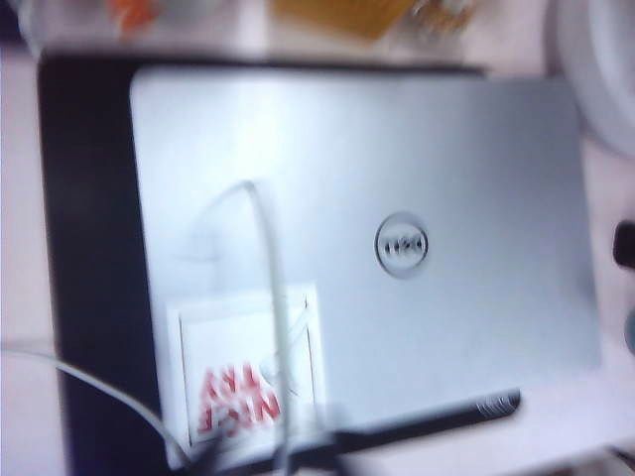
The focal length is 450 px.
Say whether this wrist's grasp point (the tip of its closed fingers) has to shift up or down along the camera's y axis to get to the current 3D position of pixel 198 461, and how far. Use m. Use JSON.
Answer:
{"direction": "down", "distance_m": 0.098}

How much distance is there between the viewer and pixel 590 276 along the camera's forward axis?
14.34 inches

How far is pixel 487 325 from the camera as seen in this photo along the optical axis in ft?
1.093

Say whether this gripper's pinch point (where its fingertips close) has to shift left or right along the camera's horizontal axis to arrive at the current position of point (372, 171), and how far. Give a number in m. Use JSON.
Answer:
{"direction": "right", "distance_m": 0.043}

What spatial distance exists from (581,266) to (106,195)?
0.353m

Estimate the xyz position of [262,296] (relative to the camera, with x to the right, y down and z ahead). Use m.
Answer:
(-0.039, 0.038, 0.287)

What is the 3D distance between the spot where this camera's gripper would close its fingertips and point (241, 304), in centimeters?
19.2

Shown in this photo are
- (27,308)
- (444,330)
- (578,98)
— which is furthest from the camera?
(578,98)

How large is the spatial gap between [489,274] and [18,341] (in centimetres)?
31.3

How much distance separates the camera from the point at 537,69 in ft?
1.242

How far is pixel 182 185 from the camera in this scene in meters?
0.277

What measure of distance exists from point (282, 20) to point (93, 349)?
0.820 ft

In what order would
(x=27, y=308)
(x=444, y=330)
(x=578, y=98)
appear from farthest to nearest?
(x=578, y=98) → (x=444, y=330) → (x=27, y=308)

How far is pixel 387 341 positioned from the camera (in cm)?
31.0

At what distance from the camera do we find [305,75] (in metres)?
0.316

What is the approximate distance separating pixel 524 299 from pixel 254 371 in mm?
208

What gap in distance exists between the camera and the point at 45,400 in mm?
269

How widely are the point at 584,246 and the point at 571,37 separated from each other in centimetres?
16.5

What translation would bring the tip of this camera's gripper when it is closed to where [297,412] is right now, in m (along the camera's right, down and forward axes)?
(-0.008, 0.075, 0.194)

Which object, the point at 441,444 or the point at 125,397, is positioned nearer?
the point at 125,397

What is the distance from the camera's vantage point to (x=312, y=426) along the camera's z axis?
29.3 cm

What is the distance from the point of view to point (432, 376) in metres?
0.318

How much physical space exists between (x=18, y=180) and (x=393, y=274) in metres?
0.242

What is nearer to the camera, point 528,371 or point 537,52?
point 528,371

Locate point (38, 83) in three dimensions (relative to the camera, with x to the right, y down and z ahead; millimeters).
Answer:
(-172, -92, 273)

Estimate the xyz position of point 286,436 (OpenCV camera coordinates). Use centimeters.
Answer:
(-2.3, 12.7, 28.8)

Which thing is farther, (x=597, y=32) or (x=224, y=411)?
(x=597, y=32)
